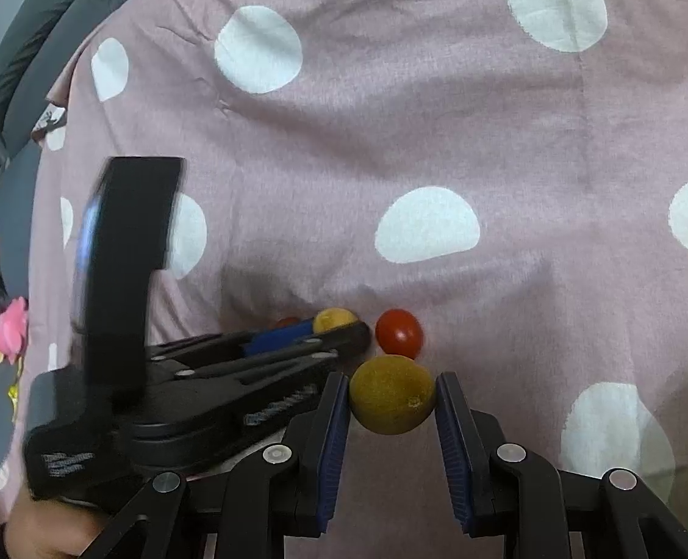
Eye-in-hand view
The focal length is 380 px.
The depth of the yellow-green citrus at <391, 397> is 4.1 inches.
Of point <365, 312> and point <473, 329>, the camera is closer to point <473, 329>.
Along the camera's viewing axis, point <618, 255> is 7.0 inches out.
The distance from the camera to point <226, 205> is 10.9 inches.
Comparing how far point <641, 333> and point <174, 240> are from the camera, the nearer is point <641, 333>.
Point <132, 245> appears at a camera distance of 4.0 inches.
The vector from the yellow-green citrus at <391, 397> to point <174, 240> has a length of 9.4 inches.
